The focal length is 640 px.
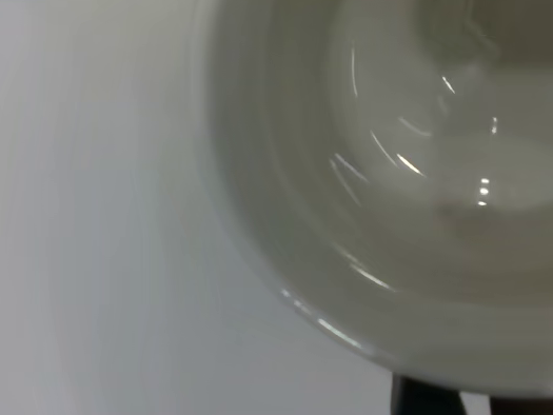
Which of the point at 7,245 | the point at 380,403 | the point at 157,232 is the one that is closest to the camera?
the point at 380,403

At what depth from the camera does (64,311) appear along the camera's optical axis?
25.1cm

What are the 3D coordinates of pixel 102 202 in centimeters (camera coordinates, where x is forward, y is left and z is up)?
(23.1, 6.1, 0.2)

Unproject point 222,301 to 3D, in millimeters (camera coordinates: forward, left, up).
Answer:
(218, 18, -32)

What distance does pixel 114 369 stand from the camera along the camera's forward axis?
25.0 cm

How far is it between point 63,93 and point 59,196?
3.8 cm

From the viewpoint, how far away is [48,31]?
8.70 inches

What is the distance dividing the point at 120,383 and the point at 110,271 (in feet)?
0.15

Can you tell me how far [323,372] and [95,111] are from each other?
116 millimetres

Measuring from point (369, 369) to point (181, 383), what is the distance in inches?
2.77

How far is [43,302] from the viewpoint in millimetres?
254

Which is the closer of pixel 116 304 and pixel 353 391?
pixel 353 391

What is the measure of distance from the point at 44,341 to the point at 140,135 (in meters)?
0.10

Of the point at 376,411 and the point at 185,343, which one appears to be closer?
the point at 376,411

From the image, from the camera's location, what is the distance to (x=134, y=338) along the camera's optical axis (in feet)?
0.80

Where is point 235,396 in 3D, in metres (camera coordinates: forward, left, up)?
(0.226, 0.014, -0.067)

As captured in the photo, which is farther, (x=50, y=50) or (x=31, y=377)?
(x=31, y=377)

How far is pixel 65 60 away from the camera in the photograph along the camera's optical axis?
0.726ft

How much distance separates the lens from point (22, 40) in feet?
0.74

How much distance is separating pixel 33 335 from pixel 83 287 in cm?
3.6

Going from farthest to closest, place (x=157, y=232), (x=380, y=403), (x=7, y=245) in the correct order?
(x=7, y=245) → (x=157, y=232) → (x=380, y=403)

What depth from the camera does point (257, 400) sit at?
0.22 m

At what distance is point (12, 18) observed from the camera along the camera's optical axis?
0.737ft
